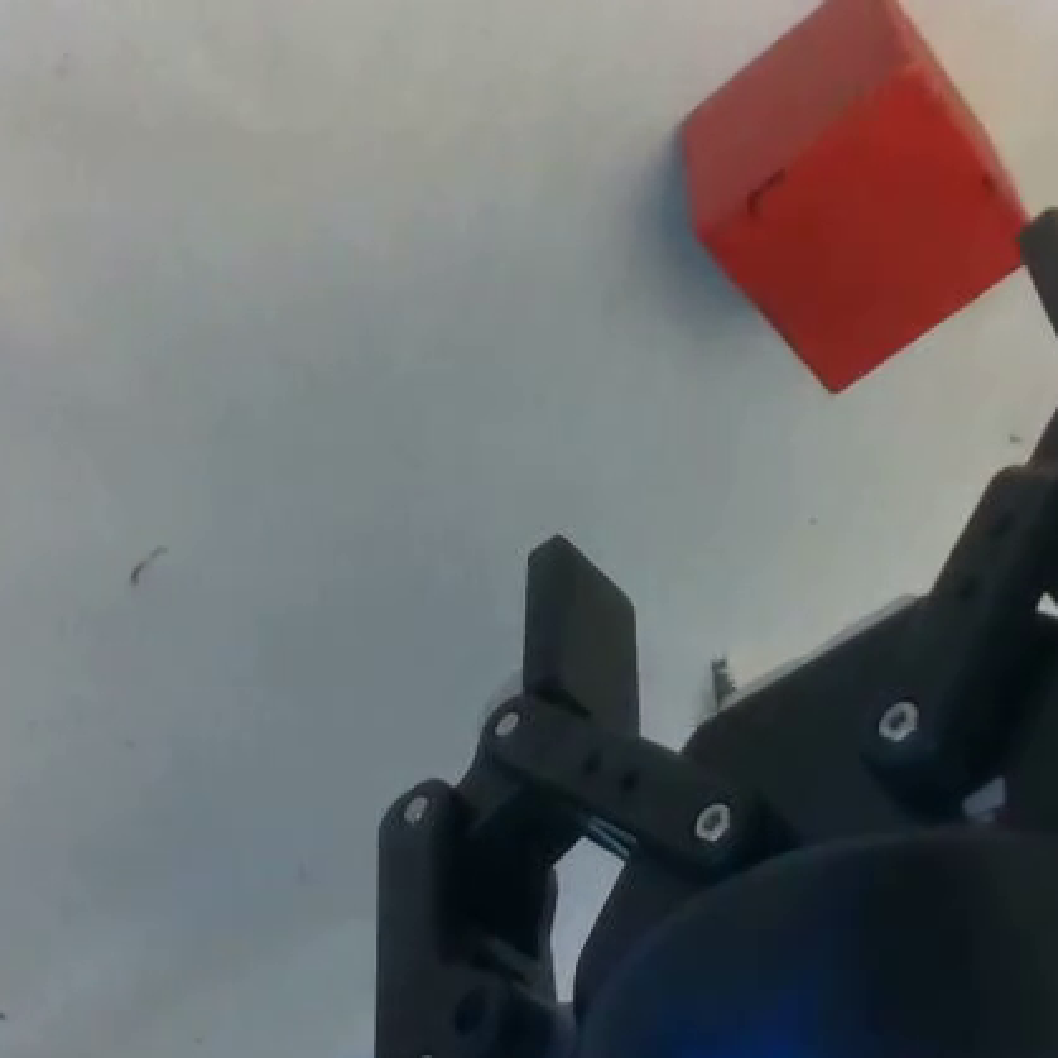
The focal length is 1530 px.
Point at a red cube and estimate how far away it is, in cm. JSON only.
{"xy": [854, 193], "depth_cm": 28.7}
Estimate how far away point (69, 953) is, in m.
0.512
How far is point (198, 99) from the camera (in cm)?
32.4
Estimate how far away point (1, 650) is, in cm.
42.3
